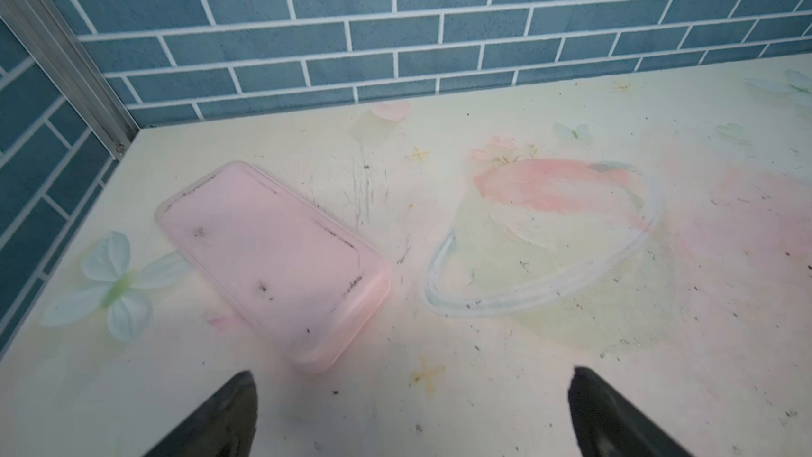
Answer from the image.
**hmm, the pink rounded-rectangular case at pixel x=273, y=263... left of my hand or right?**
left

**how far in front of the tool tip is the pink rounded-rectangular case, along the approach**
about 5.3 inches

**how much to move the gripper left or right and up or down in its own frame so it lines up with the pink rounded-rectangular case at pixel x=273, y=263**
left 4.0 inches; down 2.4 inches

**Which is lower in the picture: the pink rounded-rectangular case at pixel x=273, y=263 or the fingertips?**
the fingertips

